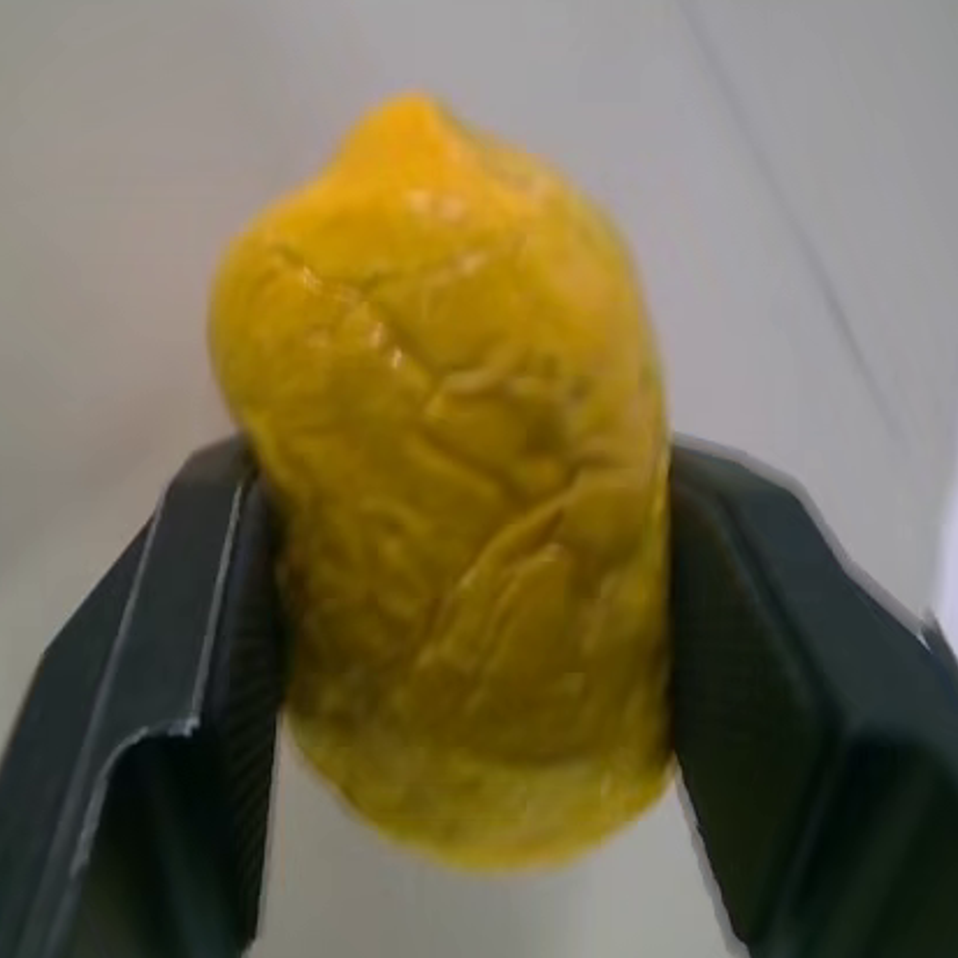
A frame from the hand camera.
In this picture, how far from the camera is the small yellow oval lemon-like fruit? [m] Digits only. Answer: 0.072
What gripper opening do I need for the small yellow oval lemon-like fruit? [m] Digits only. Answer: 0.032
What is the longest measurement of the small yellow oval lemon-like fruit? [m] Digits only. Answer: 0.069
